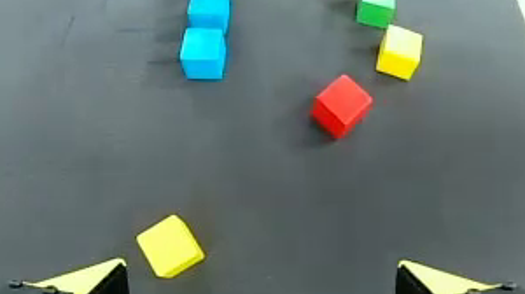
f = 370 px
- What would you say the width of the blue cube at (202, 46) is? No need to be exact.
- approximately 4 cm
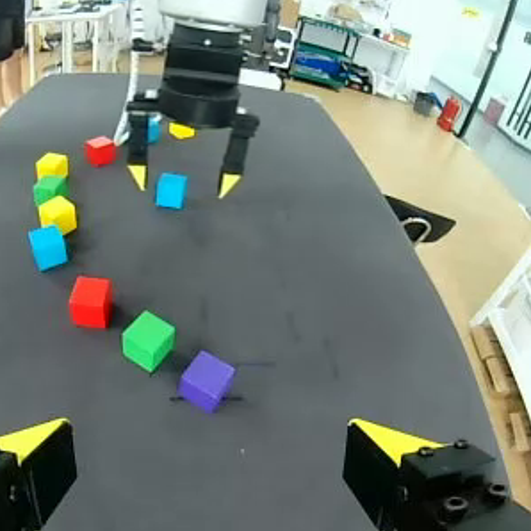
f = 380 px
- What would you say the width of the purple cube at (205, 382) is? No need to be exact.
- approximately 3 cm
